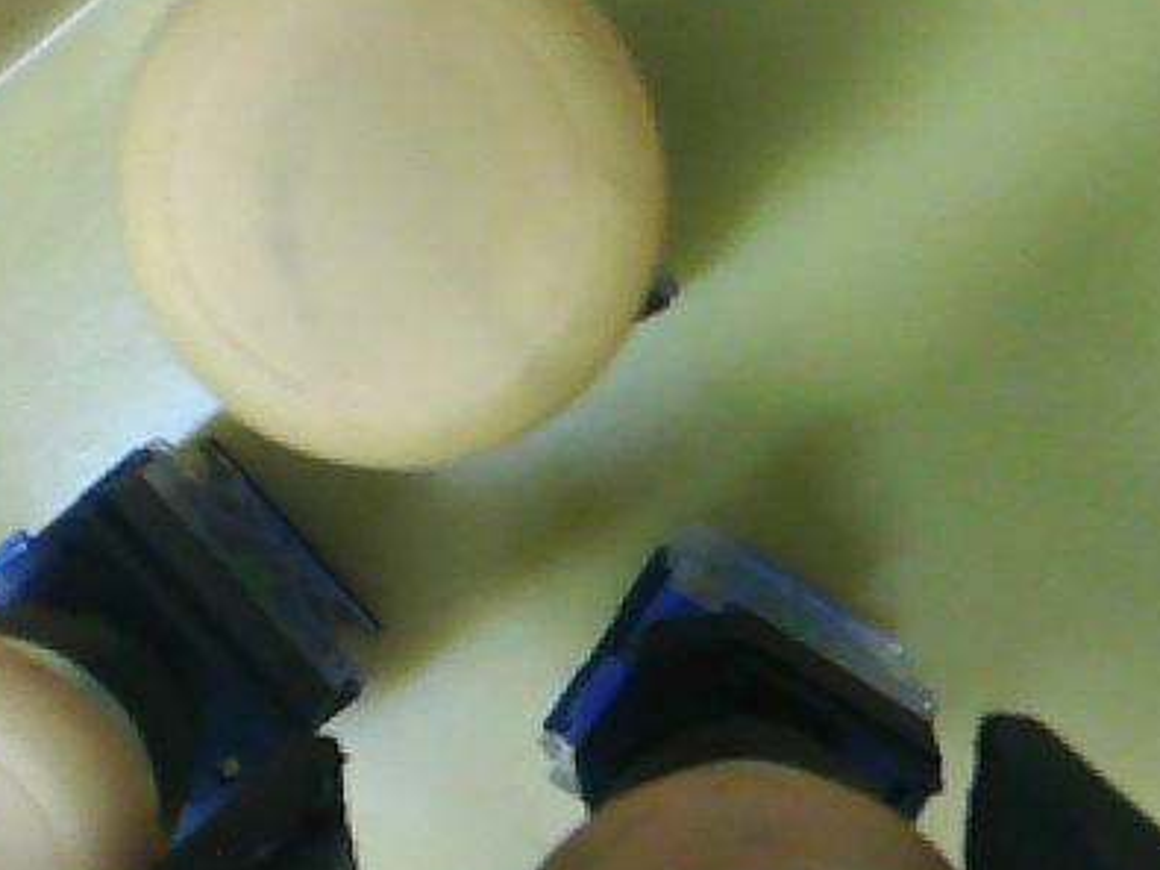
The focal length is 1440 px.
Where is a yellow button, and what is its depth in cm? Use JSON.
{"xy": [392, 157], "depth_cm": 9.9}
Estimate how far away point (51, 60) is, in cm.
17.3
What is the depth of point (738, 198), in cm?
17.5
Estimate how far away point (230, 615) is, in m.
0.148
